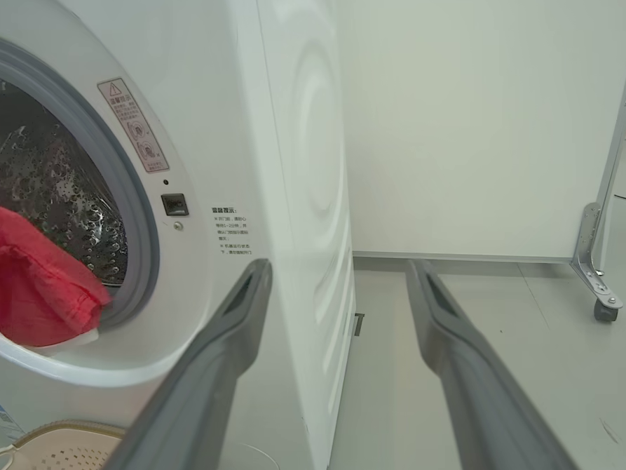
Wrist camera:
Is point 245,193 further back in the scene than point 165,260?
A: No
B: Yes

A: No

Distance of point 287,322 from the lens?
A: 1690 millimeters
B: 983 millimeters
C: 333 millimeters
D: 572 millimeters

C: 333 millimeters

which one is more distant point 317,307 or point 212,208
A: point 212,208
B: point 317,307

B: point 317,307

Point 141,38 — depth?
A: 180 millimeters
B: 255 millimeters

B: 255 millimeters

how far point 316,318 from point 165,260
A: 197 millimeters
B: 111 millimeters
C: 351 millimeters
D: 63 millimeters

A: 197 millimeters

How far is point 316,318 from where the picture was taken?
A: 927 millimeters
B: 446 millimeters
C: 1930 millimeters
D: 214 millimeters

B: 446 millimeters

